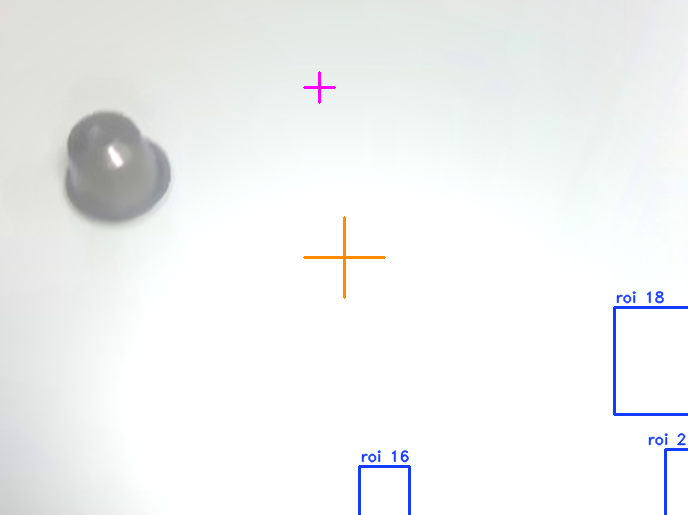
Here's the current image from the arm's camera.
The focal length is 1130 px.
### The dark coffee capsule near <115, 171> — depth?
37.4 cm

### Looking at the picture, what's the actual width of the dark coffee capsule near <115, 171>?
3.8 cm

